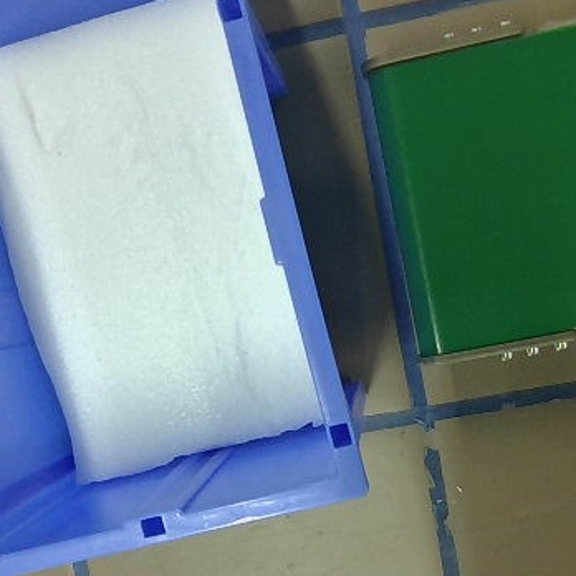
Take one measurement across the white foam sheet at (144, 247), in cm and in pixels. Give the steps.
Physical size ≈ 25.3 cm
Endpoints: (81, 24), (202, 449)
Size in the image = √((202 − 81)² + (449 − 24)²) = 442 px
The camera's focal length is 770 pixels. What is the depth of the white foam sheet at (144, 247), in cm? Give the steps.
Depth = focal length × physical size / size in the image = 770 × 25.3 / 442 = 44.1 cm
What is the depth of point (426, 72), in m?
0.383
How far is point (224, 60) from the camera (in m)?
0.432
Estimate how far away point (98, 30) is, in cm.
43.5
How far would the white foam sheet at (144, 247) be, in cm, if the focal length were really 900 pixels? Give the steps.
Depth = focal length × physical size / size in the image = 900 × 25.3 / 442 = 51.5 cm
